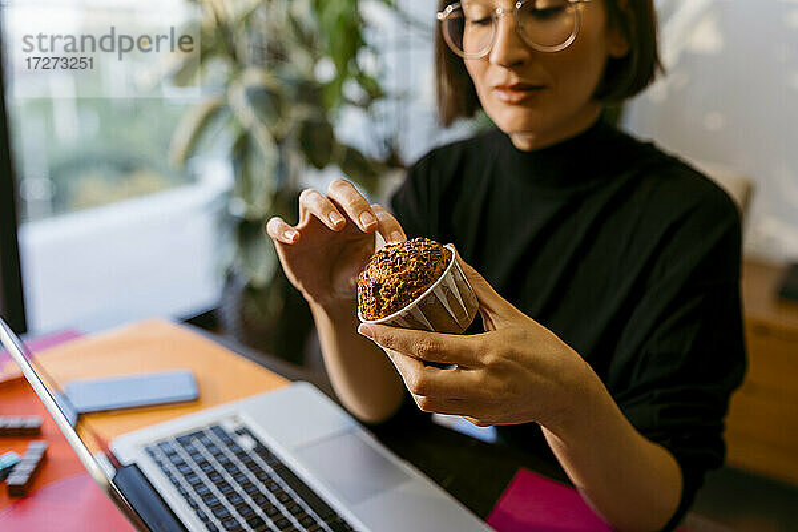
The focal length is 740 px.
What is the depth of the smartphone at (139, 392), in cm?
106.1
